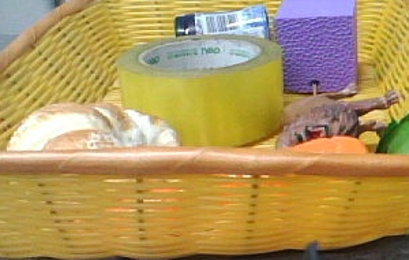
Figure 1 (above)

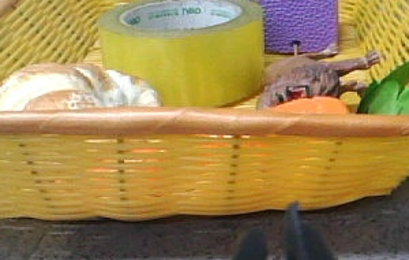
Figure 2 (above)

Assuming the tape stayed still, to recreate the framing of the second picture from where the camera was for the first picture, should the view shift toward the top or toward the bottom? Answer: toward the bottom
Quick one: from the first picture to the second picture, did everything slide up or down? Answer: up
